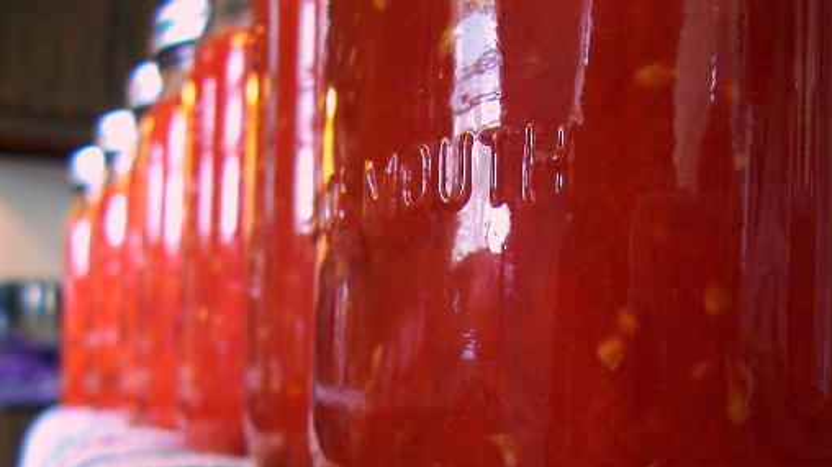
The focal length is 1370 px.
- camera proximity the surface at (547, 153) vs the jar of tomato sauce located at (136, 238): The surface at (547, 153).
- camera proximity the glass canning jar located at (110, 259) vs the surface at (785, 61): The surface at (785, 61).
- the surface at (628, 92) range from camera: 310 mm.
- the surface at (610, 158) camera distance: 310 mm.
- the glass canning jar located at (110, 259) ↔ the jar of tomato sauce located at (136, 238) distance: 93 mm.
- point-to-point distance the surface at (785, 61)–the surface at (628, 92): 36 mm.
